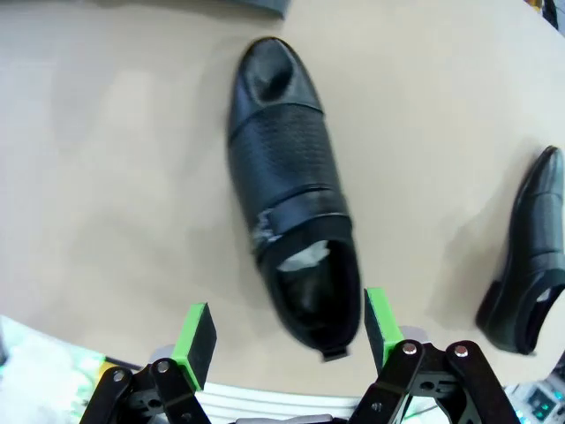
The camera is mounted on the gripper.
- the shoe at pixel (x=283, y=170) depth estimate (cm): 23.8
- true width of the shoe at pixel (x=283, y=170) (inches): 3.1
